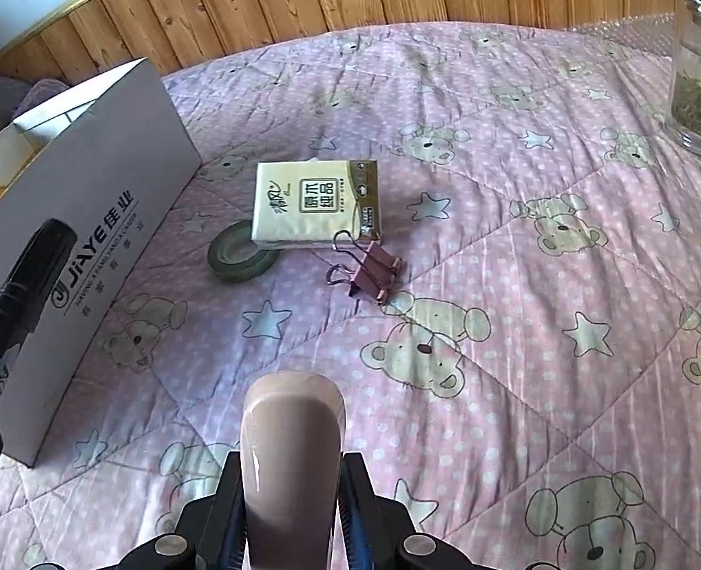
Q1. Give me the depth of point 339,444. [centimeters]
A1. About 9.2cm from the camera.

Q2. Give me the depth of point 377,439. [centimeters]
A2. About 17.8cm from the camera.

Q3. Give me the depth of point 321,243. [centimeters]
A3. About 25.0cm from the camera.

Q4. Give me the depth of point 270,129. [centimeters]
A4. About 39.0cm from the camera.

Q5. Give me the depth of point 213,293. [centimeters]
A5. About 25.6cm from the camera.

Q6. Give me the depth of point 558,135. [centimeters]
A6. About 30.8cm from the camera.

